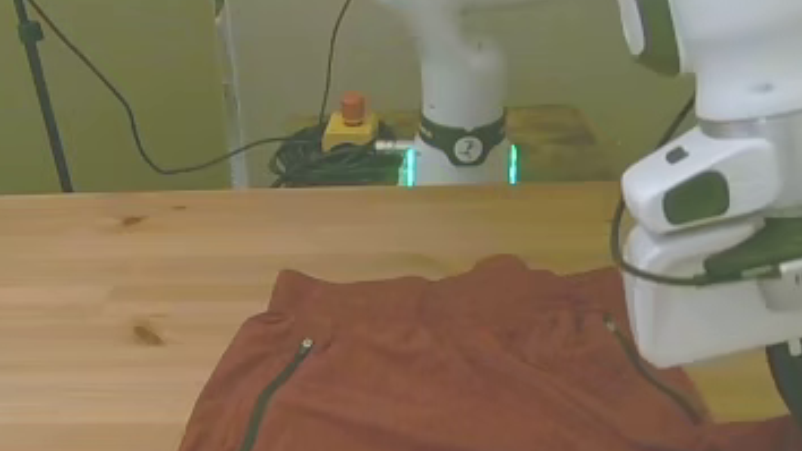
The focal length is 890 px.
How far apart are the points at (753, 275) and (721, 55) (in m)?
0.113
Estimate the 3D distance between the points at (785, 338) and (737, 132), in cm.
11.9
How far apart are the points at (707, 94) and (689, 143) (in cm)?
3.3
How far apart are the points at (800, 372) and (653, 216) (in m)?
0.125
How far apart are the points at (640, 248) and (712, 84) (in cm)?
8.6
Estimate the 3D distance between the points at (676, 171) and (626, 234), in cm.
5.2
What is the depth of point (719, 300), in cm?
45.9
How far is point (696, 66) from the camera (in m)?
0.446
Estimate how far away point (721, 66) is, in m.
0.422
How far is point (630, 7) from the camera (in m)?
0.486
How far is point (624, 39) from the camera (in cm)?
53.8
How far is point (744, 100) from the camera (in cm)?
41.6
